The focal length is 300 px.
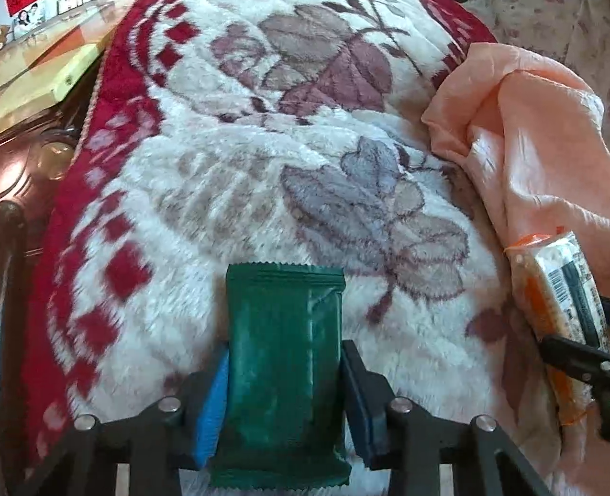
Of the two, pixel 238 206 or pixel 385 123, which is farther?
pixel 385 123

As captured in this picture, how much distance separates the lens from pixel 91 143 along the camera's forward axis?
194 millimetres

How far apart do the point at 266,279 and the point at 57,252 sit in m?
0.14

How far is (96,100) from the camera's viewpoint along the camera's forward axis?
21.1cm

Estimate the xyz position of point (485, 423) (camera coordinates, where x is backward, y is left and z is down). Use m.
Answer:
(-0.062, -0.054, 0.049)

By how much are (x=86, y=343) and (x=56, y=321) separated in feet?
0.09

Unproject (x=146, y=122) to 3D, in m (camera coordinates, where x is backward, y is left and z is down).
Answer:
(-0.209, 0.133, -0.111)

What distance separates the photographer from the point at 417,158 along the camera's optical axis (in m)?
0.22

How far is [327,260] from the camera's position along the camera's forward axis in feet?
0.49

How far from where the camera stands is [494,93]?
212mm

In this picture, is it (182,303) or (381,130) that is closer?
(182,303)

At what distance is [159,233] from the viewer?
0.474 ft

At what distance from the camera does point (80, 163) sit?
183mm

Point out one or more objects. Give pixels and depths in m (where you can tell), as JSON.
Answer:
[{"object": "cracker packet", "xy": [561, 298]}, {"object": "floral plush blanket", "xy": [288, 159], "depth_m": 0.183}, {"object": "dark green snack packet", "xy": [283, 374], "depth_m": 0.104}]

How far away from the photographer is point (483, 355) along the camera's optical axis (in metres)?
0.14

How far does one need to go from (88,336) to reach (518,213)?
0.28 meters

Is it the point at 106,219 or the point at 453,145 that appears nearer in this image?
the point at 106,219

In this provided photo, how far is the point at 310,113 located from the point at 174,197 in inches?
5.76
